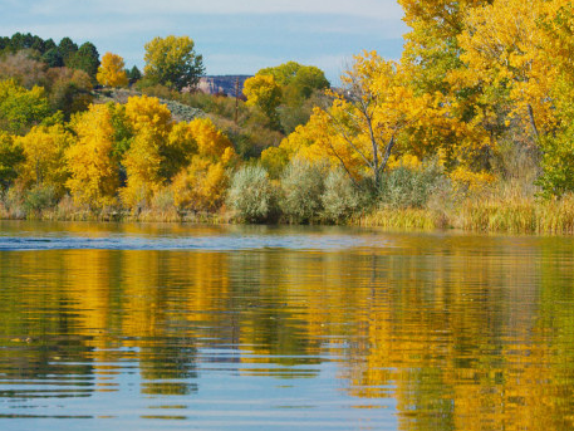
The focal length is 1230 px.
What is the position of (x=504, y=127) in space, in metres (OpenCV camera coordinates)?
(9.80, -3.97, 56.49)

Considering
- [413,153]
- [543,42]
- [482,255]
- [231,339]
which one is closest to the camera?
[231,339]

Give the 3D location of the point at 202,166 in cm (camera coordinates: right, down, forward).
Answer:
(-431, -251, 6281)

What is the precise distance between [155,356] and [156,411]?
192 centimetres

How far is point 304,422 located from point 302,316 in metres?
4.90

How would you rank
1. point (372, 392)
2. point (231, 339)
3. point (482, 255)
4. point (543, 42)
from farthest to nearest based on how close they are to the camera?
1. point (543, 42)
2. point (482, 255)
3. point (231, 339)
4. point (372, 392)

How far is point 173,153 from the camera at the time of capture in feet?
229

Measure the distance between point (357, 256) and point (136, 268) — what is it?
5792mm

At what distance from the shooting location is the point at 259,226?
1900 inches

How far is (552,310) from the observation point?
1047 centimetres

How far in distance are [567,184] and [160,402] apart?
137 feet

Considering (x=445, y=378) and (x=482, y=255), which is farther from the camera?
(x=482, y=255)

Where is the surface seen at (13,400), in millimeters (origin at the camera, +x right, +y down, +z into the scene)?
(-1163, 785, 5150)

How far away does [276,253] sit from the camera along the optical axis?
22.3 meters

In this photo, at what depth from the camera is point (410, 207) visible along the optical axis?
5026cm

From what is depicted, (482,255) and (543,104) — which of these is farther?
(543,104)

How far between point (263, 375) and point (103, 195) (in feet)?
204

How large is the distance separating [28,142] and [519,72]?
3183cm

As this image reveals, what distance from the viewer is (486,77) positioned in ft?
172

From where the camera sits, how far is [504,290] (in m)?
12.8

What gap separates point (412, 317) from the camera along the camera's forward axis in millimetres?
9604

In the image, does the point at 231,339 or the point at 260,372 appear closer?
the point at 260,372

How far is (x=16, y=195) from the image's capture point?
64925mm
